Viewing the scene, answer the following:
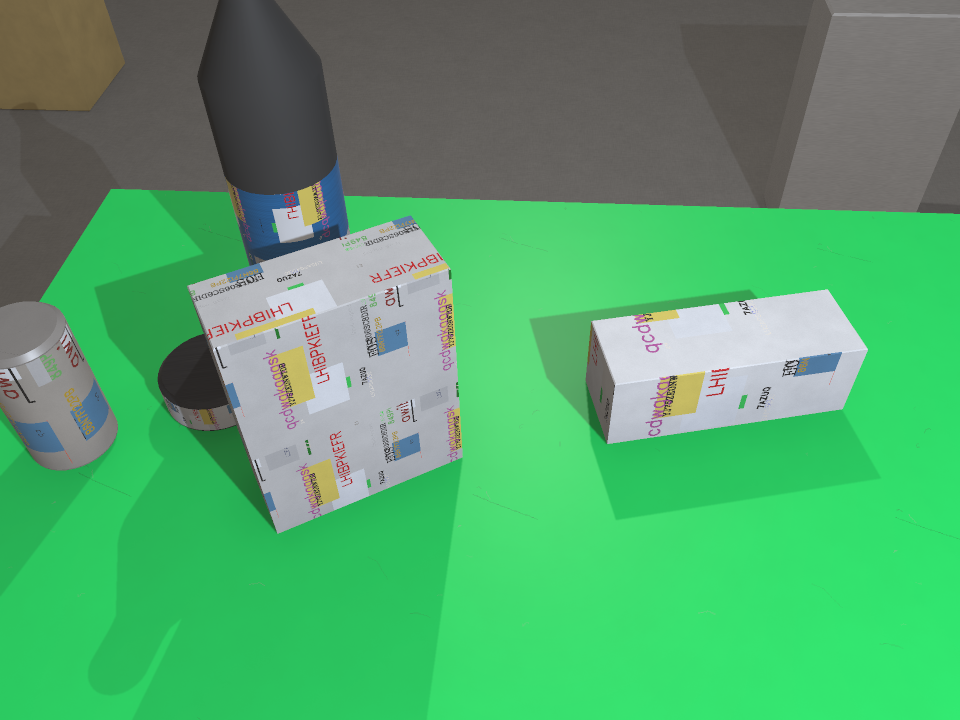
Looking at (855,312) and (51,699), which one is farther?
(855,312)

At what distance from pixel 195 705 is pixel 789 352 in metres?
0.472

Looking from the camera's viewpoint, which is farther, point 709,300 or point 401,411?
point 709,300

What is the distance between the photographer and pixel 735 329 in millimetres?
657

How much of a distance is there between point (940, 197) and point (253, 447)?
1819 mm

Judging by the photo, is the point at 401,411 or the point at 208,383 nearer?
the point at 401,411

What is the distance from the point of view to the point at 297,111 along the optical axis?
1.992ft

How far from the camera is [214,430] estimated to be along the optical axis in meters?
0.685

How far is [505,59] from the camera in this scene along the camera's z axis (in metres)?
2.374

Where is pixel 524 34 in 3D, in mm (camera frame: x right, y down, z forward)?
(127, -929, 2473)

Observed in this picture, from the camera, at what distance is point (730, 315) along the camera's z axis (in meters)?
0.667

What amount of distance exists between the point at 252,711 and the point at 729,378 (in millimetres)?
396

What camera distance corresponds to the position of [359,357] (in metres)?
0.543

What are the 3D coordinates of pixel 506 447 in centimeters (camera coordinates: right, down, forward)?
(2.1, 6.8, 67.2)

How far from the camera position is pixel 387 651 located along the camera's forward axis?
0.559 metres

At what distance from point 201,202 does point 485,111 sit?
4.595 ft

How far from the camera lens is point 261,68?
58.4 centimetres

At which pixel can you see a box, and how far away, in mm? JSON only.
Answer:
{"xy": [338, 367], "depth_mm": 540}
